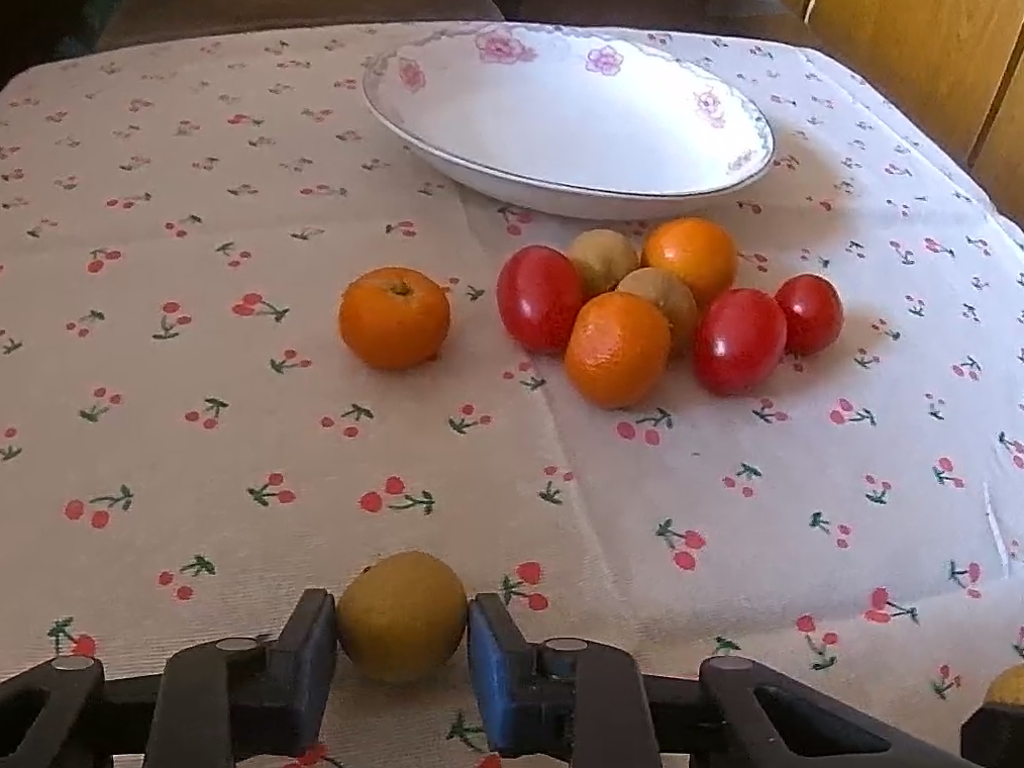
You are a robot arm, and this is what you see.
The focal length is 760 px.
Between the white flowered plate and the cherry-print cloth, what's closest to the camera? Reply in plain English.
The cherry-print cloth is the nearer one.
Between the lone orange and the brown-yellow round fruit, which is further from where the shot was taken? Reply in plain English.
The lone orange, by depth.
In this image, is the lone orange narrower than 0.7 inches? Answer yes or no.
no
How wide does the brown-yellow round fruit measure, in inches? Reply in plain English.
Close to 1.1 inches.
